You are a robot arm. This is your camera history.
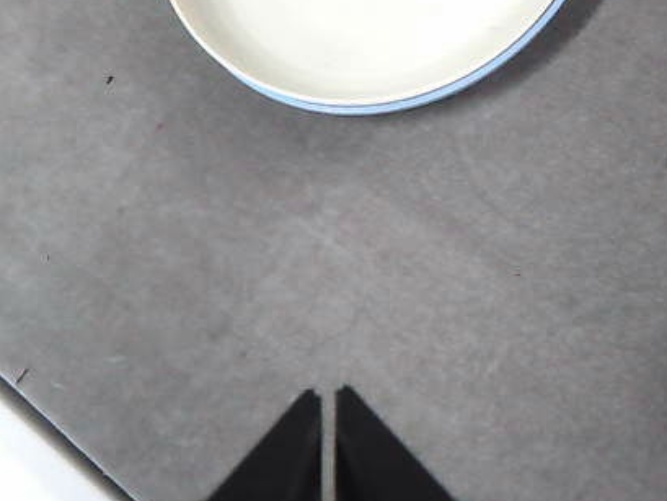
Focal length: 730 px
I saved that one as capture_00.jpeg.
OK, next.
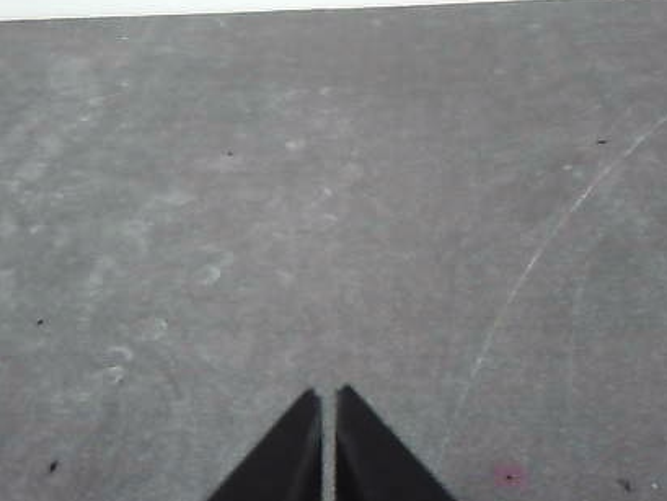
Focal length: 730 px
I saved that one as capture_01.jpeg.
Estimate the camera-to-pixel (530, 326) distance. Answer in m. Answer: 0.313 meters
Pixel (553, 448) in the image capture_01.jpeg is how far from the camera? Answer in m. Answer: 0.260 meters
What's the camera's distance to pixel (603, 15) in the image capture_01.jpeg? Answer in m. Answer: 0.638 meters
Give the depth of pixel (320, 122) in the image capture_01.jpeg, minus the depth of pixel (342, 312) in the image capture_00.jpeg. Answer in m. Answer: 0.159 meters
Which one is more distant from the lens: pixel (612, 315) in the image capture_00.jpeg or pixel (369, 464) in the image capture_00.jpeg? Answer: Pixel (612, 315) in the image capture_00.jpeg
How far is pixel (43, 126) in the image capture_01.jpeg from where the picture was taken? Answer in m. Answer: 0.501 meters
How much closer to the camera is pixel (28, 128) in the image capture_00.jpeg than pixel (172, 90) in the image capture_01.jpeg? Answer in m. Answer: 0.149 meters
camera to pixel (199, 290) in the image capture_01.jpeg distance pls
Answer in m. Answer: 0.341 meters
